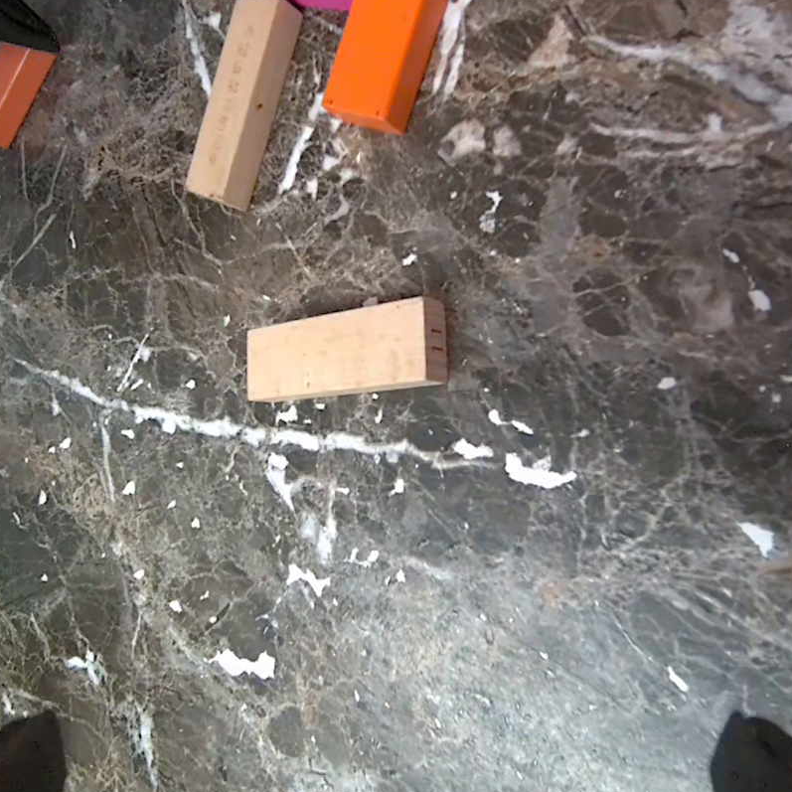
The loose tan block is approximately 26mm in width.
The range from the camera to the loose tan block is 221mm.
